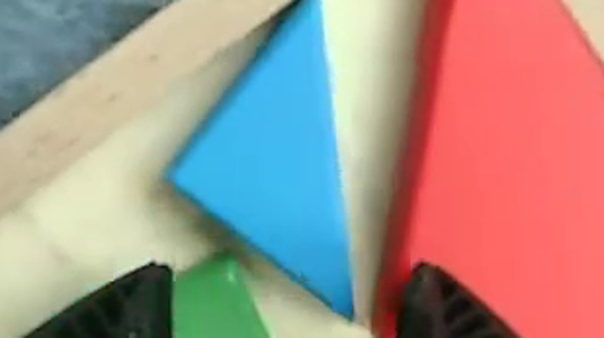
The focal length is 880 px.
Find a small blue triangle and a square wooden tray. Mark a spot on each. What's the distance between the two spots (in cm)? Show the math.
Small blue triangle: pixel (257, 165), depth ≈ 12.0 cm
Square wooden tray: pixel (53, 208), depth ≈ 12.7 cm
Difference in the image plane ≈ 3.0 cm
Depth difference = 12.7 − 12.0 = 0.7 cm
Straight-line distance = √(difference in the image plane² + depth difference²) = √(3.0² + 0.7²) = 3.1 cm
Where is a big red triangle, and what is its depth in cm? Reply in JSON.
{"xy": [540, 192], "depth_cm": 12.4}
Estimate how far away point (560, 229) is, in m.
0.125
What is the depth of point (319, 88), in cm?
12.0
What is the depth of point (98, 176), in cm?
12.7
